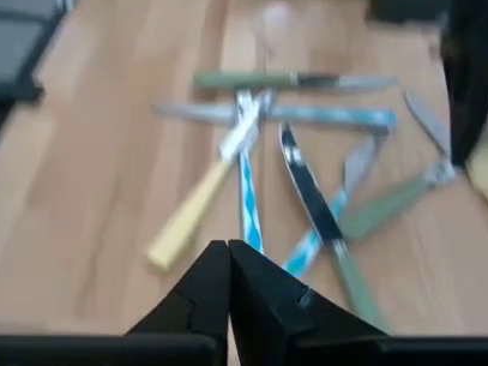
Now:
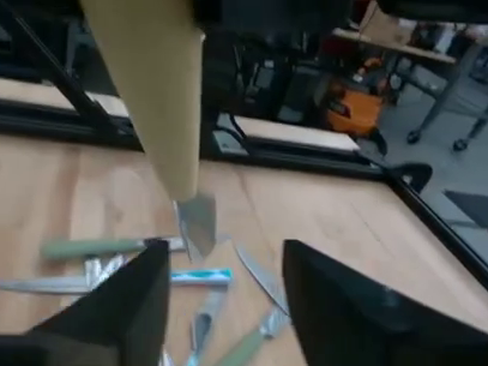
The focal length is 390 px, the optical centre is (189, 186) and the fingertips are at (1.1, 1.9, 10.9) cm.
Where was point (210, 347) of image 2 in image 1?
[362, 186]
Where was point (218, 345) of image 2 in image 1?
[372, 185]
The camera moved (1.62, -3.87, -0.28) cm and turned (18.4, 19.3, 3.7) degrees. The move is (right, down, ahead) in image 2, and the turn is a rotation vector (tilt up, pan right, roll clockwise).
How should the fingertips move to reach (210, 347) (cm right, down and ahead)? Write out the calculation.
Same point in image 1: (362, 186)
Lens distortion: small
Corrected for the turn = (362, 186) rotated by (-18.4, -19.3, -3.7) degrees = (228, 304)
Shift in y = 304 - 347 = -43 px
Pixels from centre = 304 - 186 = 118 px
Depth = (focal length × move down - pixels from centre × move ahead) / shift = (390 × (-3.87) - 118 × (-0.28)) / (-43) = (-1509.3 - (-33.04)) / (-43) = -1476.26 / (-43) = 34.3 cm
Right of the camera = (x - centre x) × depth / focal length = (210 - 189) × 34.3 / 390 = 1.8 cm
Down from the camera = (y - centre y) × depth / focal length = (347 - 186) × 34.3 / 390 = 14.2 cm
Offset = (right, down, depth) - fingertips = (1.8, 14.2, 34.3) - (1.1, 1.9, 10.9) = (0.7, 12.3, 23.4) cm
Between the fingers? no
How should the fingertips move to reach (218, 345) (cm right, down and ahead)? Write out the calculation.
Same point in image 1: (372, 185)
Lens distortion: small
Corrected for the turn = (372, 185) rotated by (-18.4, -19.3, -3.7) degrees = (236, 302)
Shift in y = 302 - 345 = -43 px
Pixels from centre = 302 - 186 = 116 px
Depth = (focal length × move down - pixels from centre × move ahead) / shift = (390 × (-3.87) - 116 × (-0.28)) / (-43) = (-1509.3 - (-32.48)) / (-43) = -1476.82 / (-43) = 34.3 cm
Right of the camera = (x - centre x) × depth / focal length = (218 - 189) × 34.3 / 390 = 2.6 cm
Down from the camera = (y - centre y) × depth / focal length = (345 - 186) × 34.3 / 390 = 14.0 cm
Offset = (right, down, depth) - fingertips = (2.6, 14.0, 34.3) - (1.1, 1.9, 10.9) = (1.5, 12.1, 23.4) cm
Between the fingers? no
